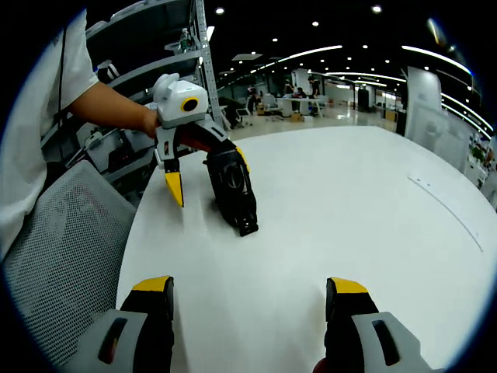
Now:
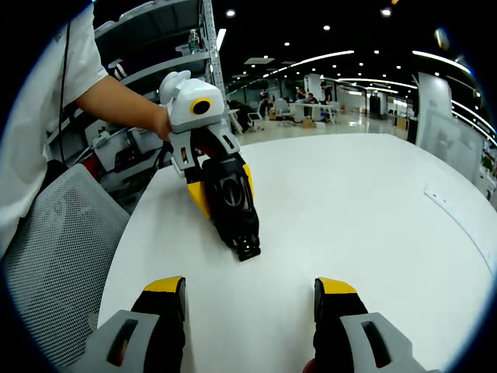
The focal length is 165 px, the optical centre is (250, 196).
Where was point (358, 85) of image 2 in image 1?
[346, 78]
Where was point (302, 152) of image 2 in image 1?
[294, 145]
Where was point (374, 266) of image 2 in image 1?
[367, 237]
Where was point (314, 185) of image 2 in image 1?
[308, 173]
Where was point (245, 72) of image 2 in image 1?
[232, 68]
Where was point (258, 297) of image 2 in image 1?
[272, 266]
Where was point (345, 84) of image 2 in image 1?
[333, 78]
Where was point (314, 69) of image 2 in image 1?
[301, 64]
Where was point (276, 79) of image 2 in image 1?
[264, 75]
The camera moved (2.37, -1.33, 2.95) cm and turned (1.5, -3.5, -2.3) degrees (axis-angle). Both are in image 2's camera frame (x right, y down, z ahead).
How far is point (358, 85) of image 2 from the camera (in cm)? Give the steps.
Same point in image 1: (346, 78)
Lens distortion: too large to triangulate
Depth by eye ≈ 380.4 cm
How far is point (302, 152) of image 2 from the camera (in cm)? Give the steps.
Same point in image 1: (294, 145)
Lens distortion: small
With the camera's turn undone = (294, 145) rotated by (-1.5, 3.5, 2.3) degrees = (307, 151)
Disparity in x = 307 - 302 = 5 px, too small to triangulate
Depth by eye ≈ 45.1 cm
